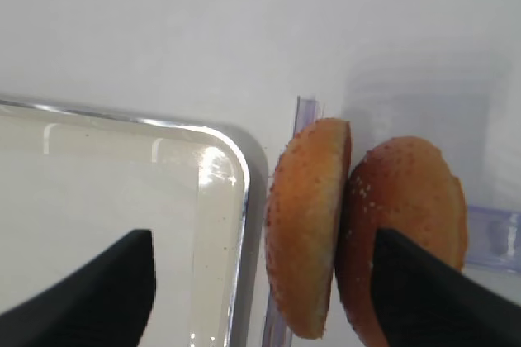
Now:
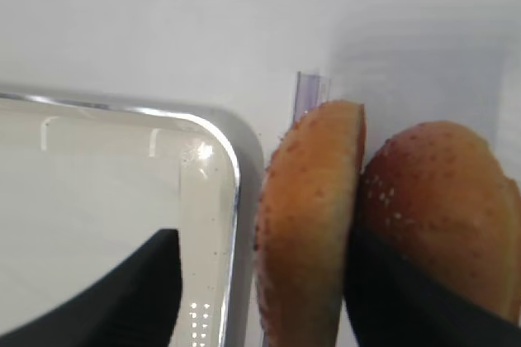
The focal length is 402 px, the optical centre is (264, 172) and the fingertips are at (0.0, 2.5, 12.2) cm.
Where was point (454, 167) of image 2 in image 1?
[413, 167]
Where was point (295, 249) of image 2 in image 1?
[299, 220]
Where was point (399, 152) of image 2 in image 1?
[375, 158]
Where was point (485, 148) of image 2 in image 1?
[438, 154]
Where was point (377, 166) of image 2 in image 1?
[359, 170]
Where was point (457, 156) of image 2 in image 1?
[415, 159]
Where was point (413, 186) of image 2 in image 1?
[383, 182]
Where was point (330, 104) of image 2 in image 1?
[323, 120]
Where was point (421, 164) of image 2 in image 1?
[390, 166]
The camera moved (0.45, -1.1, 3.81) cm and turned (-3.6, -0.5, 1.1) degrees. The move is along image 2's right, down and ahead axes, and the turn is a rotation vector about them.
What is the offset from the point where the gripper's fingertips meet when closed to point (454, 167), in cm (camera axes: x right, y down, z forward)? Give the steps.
In image 1: (413, 167)
Lens distortion: small
With the camera's turn undone = (413, 167) rotated by (3.6, 0.5, -1.1) degrees = (417, 139)
Parallax in x = 417 - 454 = -37 px
Pixels from centre = 417 - 264 = 153 px
Depth = (focal length · move right - pixels from centre · move ahead) / parallax = (402 · 0.45 - 153 · 3.81) / (-37) = (180.9 - 582.93) / (-37) = -402.03 / (-37) = 10.9 cm
Right of the camera = (x - centre x) · depth / focal length = (454 - 264) · 10.9 / 402 = 5.2 cm
Down from the camera = (y - centre y) · depth / focal length = (167 - 172) · 10.9 / 402 = -0.1 cm
From the fingertips = (right, down, depth) - fingertips = (5.2, -0.1, 10.9) - (0.0, 2.5, 12.2) = (5.2, -2.6, -1.3) cm
Between the fingers? no
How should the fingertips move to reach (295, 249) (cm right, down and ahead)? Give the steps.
In image 1: (299, 220)
Lens distortion: small
With the camera's turn undone = (299, 220) rotated by (3.6, 0.5, -1.1) degrees = (303, 194)
Parallax in y = 194 - 249 = -55 px
Pixels from centre = 194 - 172 = 22 px
Depth = (focal length · move down - pixels from centre · move ahead) / parallax = (402 · (-1.1) - 22 · 3.81) / (-55) = (-442.2 - 83.82) / (-55) = -526.02 / (-55) = 9.6 cm
Right of the camera = (x - centre x) · depth / focal length = (295 - 264) · 9.6 / 402 = 0.7 cm
Down from the camera = (y - centre y) · depth / focal length = (249 - 172) · 9.6 / 402 = 1.8 cm
From the fingertips = (right, down, depth) - fingertips = (0.7, 1.8, 9.6) - (0.0, 2.5, 12.2) = (0.7, -0.7, -2.6) cm
Between the fingers? maybe
